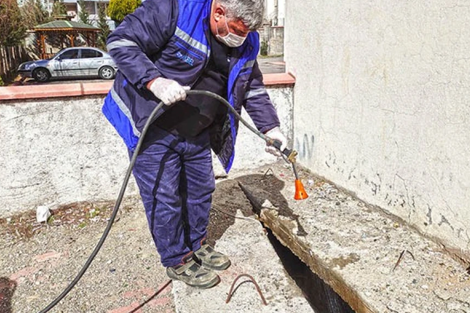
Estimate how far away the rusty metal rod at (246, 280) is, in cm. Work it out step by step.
Edge pixels: (225, 301), (267, 301)
Real size ≈ 25.5 cm
Size in pixels = 267 - 225 = 42 px
Focal length ≈ 430 px
Distance from the camera = focal length * real size / size in pixels = 430 * 25.5 / 42 = 261.1 cm
